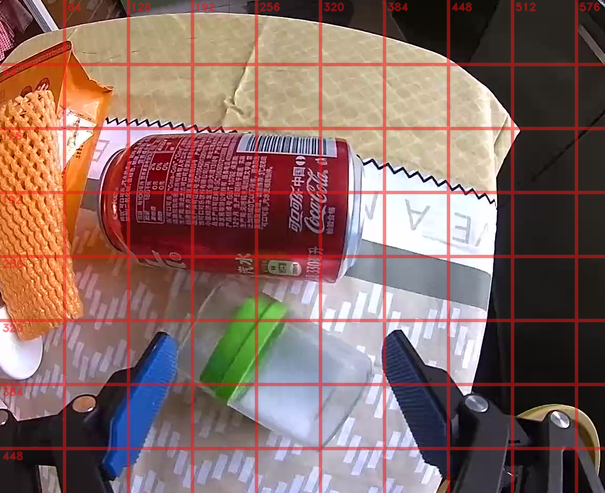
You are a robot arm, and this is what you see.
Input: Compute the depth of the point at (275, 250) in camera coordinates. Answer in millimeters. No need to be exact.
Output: The depth is 124 mm.
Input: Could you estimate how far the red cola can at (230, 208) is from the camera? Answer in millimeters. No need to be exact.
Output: Roughly 119 mm.
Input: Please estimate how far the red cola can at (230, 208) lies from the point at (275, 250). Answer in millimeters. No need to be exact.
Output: 23 mm or so.
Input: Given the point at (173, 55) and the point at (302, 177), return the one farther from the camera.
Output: The point at (173, 55), I'd say.
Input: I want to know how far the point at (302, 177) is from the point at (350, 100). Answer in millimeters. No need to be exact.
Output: They're about 119 mm apart.
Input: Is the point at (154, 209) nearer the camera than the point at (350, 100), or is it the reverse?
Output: It's the point at (154, 209).
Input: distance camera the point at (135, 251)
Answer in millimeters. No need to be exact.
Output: Its depth is about 130 mm.
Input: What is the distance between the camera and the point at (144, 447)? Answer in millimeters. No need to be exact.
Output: Its depth is about 136 mm.
